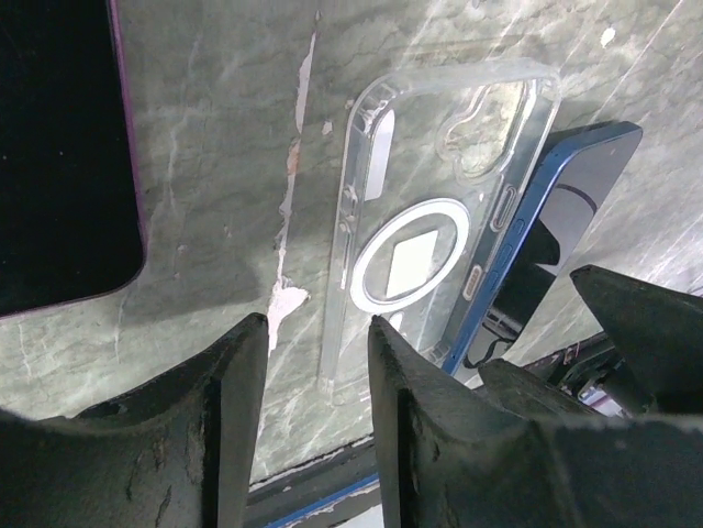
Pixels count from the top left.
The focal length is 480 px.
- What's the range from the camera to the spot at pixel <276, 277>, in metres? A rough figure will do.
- It's 0.16 metres away.
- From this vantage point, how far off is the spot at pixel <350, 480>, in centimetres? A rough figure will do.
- Its depth is about 31 centimetres.
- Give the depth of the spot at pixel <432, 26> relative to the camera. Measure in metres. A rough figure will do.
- 0.13 metres, roughly.
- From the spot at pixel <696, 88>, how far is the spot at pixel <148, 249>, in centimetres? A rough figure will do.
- Around 25 centimetres, point to point.
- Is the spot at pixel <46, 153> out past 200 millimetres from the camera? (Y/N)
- N
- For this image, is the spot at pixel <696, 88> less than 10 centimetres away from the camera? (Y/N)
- N
